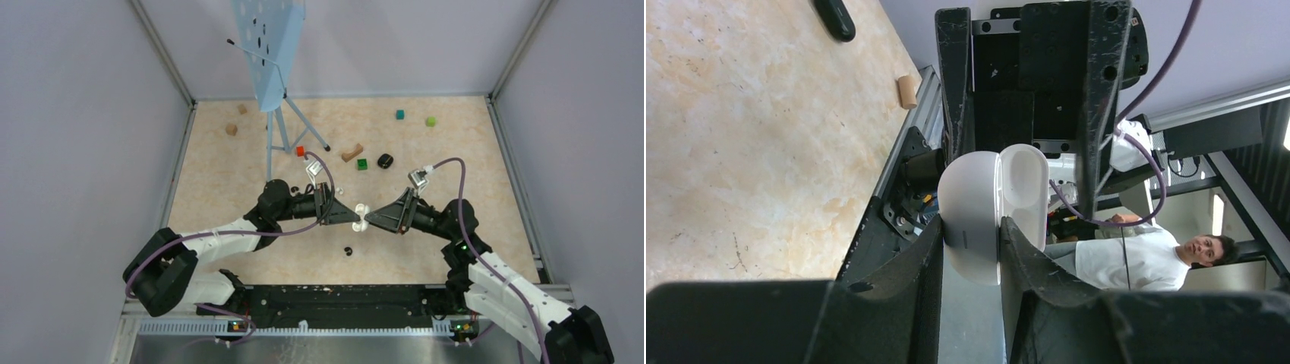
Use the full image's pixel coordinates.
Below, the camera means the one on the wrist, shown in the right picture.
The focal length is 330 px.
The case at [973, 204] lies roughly 1 inch from the fingertips.
